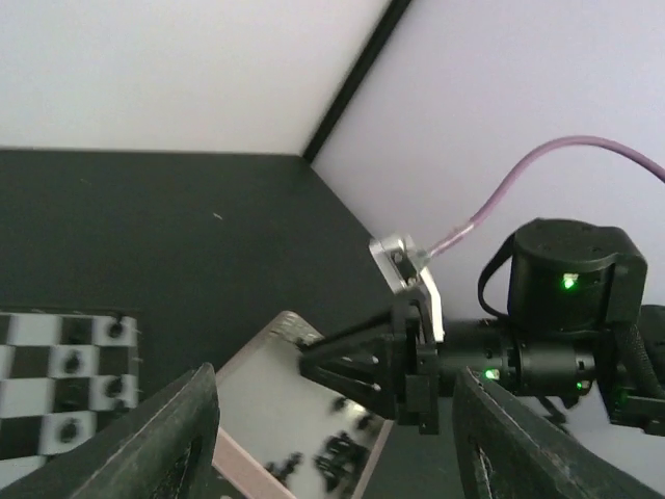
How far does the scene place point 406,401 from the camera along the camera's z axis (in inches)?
10.36

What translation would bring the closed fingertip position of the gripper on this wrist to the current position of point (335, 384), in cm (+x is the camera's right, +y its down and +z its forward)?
(0.0, 6.3, 20.0)

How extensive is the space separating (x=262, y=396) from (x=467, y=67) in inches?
24.70

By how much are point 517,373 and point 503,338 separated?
0.96 inches

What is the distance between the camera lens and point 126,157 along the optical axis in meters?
0.60

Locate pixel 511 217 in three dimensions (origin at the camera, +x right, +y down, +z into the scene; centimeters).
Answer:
(30.5, -5.9, 69.7)

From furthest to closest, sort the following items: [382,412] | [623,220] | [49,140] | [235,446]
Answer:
1. [623,220]
2. [49,140]
3. [235,446]
4. [382,412]

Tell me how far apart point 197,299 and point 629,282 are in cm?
42.6

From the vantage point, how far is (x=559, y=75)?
61.9 cm

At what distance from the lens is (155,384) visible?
396 mm

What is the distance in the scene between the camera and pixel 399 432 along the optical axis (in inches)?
20.07

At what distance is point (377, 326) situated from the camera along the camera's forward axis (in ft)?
0.95

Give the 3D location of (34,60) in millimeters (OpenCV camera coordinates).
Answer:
(-349, -223, 469)

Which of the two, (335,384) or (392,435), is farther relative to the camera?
(392,435)

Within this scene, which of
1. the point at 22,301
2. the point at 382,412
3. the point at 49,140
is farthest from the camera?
the point at 49,140

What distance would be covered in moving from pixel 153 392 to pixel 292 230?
364mm

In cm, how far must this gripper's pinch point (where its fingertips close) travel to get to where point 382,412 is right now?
20.4

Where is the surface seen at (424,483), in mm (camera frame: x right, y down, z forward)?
(106, 274, 477)

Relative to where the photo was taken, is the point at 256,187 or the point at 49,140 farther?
the point at 256,187

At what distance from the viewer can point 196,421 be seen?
8.3 cm

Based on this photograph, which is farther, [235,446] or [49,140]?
[49,140]

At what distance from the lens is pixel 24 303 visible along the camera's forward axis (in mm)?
383

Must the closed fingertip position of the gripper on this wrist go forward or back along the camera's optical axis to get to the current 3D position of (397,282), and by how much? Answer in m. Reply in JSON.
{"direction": "forward", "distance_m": 0.187}

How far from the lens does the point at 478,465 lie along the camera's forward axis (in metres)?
0.08

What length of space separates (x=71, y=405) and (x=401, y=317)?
0.916 feet

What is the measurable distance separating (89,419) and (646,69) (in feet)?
2.54

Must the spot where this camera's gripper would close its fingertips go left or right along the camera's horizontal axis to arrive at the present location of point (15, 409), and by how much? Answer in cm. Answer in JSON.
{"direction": "left", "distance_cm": 24.7}
